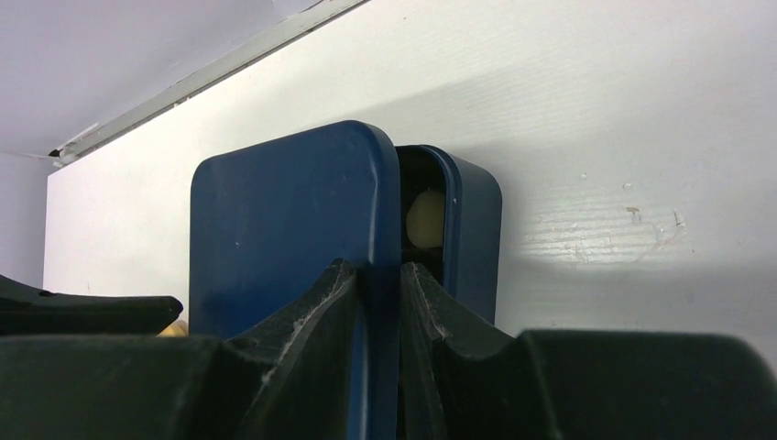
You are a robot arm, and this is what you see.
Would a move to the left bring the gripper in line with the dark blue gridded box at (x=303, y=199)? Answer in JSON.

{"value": true}

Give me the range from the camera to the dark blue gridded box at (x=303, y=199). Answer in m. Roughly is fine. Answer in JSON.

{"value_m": 0.17}

